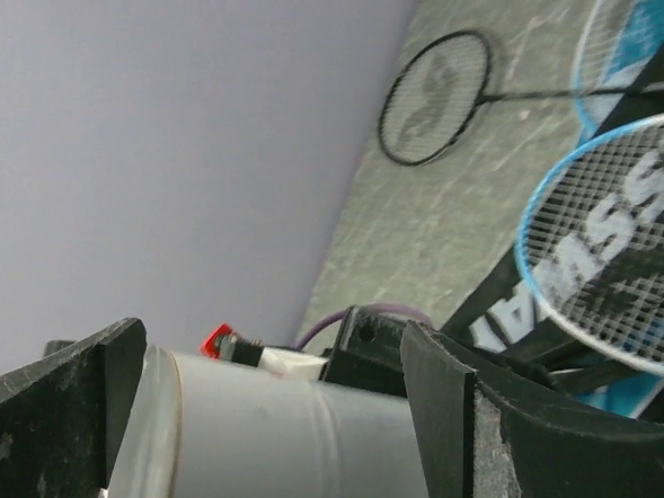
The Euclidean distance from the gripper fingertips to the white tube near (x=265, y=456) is 1.6 inches.
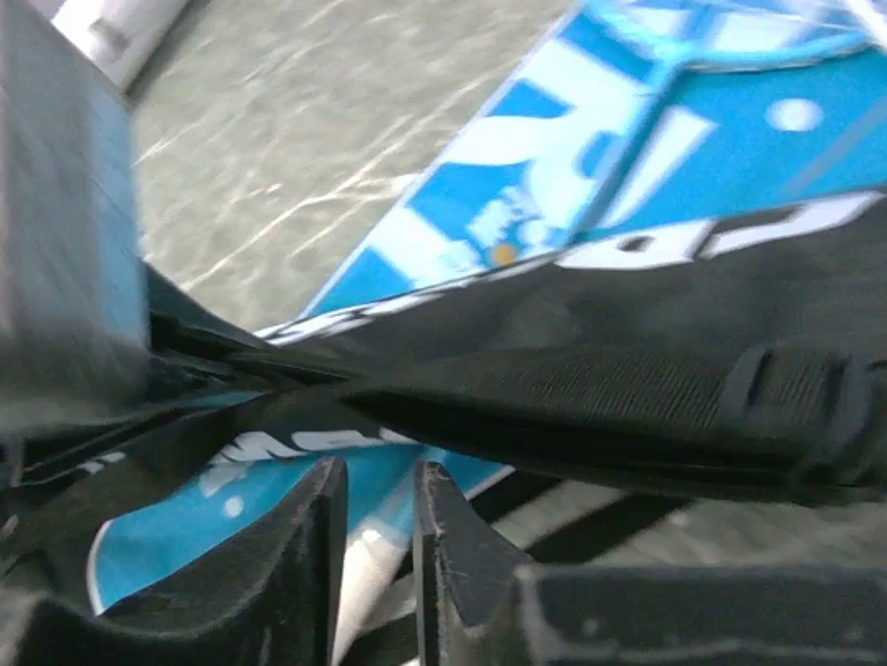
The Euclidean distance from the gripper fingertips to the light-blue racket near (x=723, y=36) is 11.6 inches.
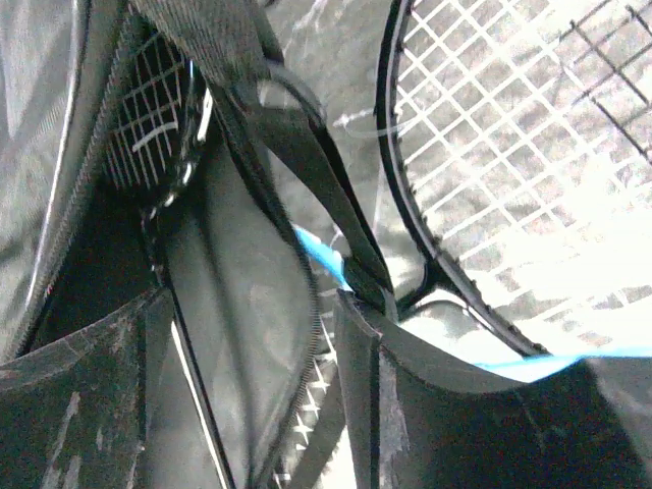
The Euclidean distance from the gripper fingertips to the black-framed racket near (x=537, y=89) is 4.4 inches.
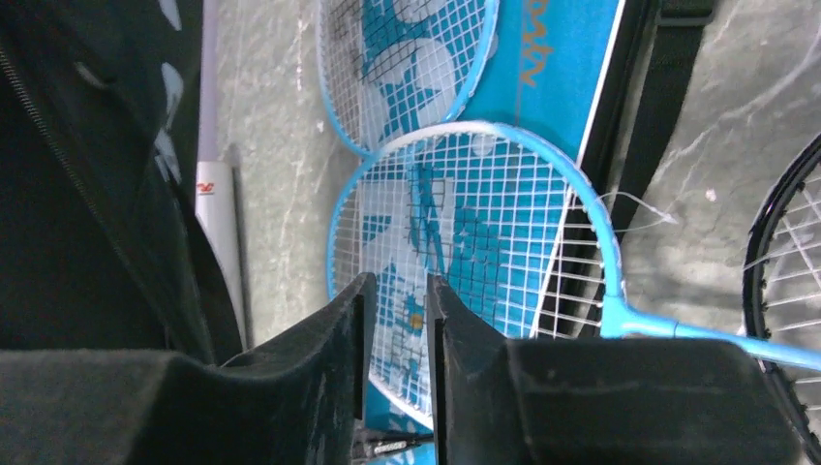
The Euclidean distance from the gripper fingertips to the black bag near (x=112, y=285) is 7.2 inches.
